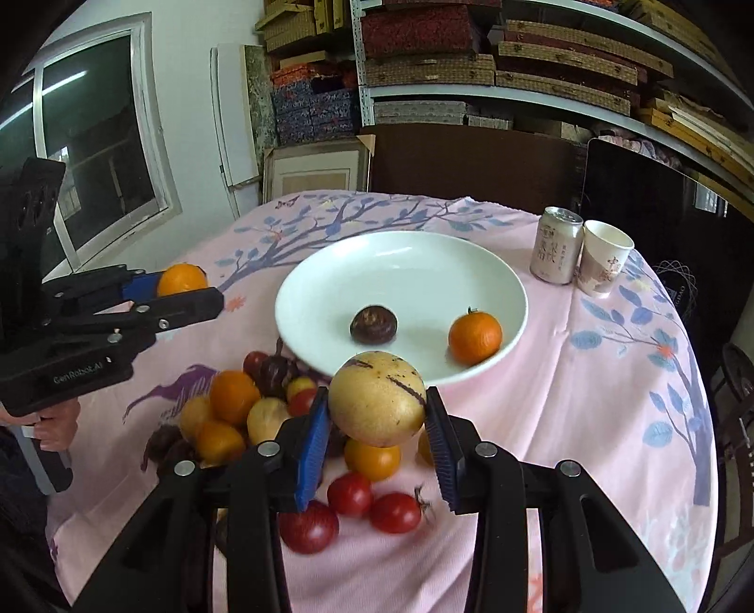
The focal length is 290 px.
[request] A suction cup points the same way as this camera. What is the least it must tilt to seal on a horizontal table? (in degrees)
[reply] 51°.
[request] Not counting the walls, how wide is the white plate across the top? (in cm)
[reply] 24.8 centimetres.
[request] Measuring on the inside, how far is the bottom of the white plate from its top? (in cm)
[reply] 3.2 centimetres.
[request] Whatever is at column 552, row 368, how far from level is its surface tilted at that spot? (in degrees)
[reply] 0°.
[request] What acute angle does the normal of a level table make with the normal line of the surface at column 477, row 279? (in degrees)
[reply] 28°.
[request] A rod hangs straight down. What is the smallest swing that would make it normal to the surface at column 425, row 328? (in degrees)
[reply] 1°.
